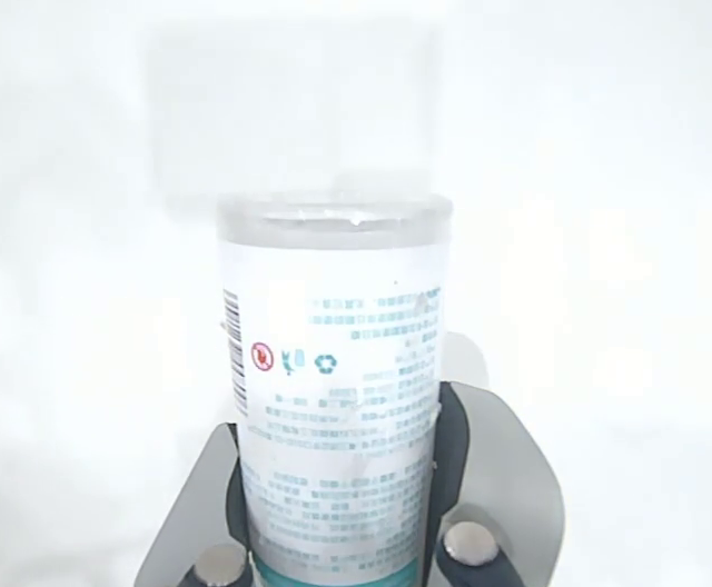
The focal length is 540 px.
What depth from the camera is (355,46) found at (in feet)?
0.427

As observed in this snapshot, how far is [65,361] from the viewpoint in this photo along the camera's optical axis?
0.493 ft

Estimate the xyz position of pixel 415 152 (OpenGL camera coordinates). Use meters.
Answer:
(0.014, 0.031, -0.131)

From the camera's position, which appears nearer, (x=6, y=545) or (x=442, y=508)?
(x=442, y=508)

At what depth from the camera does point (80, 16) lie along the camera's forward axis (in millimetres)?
138

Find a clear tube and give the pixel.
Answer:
(332,340)

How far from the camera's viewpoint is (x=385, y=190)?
0.133m

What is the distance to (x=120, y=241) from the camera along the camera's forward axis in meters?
0.144

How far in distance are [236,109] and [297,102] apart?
1.5 cm

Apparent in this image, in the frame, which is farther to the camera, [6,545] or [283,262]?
[6,545]

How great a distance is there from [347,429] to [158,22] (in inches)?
4.16

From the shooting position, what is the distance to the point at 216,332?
0.144 meters

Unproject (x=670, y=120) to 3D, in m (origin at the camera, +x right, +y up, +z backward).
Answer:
(0.069, 0.038, -0.123)

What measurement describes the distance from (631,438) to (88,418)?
149 millimetres

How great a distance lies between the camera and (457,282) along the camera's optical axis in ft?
0.437

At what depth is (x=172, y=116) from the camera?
0.138 meters

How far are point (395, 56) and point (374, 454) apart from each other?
0.291 feet
